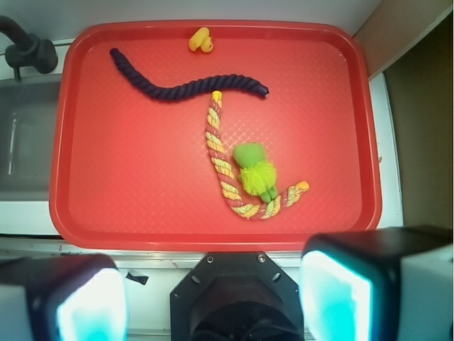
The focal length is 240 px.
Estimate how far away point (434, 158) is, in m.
0.27
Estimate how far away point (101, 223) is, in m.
0.28
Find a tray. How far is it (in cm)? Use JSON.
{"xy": [128, 178], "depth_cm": 29.2}
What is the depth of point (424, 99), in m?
0.27
